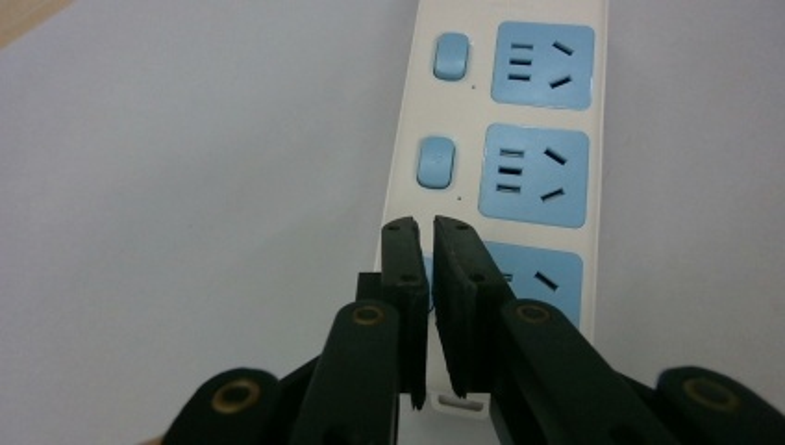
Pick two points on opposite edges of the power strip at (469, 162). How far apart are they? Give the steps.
Physical span ≈ 6.9 cm
Opposite edges: (394, 159), (601, 169)
Span in pixels = √((601 - 394)² + (169 - 159)²) = 207 px
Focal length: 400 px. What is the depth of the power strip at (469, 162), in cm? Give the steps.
Depth = focal length × physical span / span in pixels = 400 × 6.9 / 207 = 13.3 cm
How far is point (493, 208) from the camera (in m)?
0.133
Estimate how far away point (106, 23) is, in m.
0.213
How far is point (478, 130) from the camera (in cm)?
14.0
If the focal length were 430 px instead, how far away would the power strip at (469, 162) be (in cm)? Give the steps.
Depth = focal length × physical span / span in pixels = 430 × 6.9 / 207 = 14.3 cm
